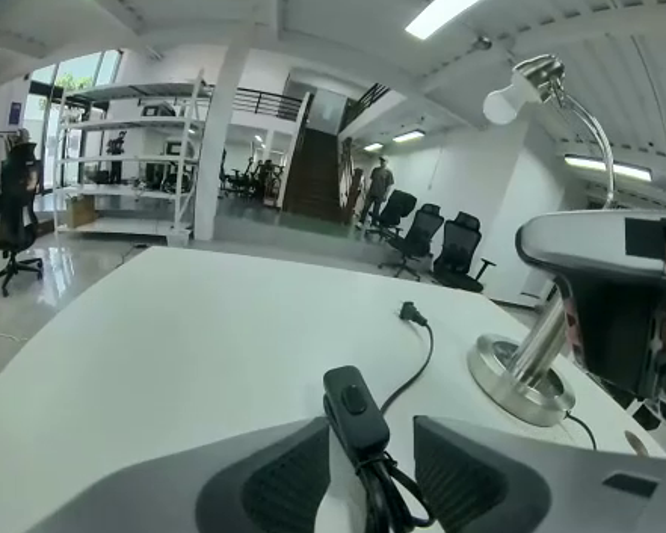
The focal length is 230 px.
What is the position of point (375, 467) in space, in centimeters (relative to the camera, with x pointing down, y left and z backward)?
(10.5, -1.9, -9.0)

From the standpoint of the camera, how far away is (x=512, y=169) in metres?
2.466

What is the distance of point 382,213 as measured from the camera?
13.910 ft

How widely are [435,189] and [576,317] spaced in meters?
4.433

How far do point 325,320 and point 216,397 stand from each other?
0.157 metres

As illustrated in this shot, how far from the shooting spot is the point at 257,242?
3.315 metres

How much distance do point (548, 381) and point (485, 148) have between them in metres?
3.936

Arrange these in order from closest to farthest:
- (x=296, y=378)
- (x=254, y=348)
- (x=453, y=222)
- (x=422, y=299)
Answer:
(x=296, y=378)
(x=254, y=348)
(x=422, y=299)
(x=453, y=222)

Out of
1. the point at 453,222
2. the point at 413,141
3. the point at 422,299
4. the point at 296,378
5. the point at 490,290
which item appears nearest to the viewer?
the point at 296,378

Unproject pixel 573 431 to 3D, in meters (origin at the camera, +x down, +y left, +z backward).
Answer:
(0.182, -0.277, -0.131)

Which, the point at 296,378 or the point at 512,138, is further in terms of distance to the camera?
the point at 512,138

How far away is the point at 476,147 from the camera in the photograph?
310.3cm

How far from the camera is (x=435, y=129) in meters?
4.049

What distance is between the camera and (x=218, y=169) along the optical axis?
275.8 centimetres

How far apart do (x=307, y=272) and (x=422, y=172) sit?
15.575 ft

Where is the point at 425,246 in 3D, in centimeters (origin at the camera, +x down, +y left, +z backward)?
(-31.5, -131.5, -315.0)

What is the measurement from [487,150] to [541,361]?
3.898 m

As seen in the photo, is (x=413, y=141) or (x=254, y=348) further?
(x=413, y=141)

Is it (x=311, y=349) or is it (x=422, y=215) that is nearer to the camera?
(x=311, y=349)

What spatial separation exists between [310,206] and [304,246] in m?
2.036

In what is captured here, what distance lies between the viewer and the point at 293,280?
1.227 ft

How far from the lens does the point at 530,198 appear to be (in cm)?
260.5

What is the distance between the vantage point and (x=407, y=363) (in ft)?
0.742
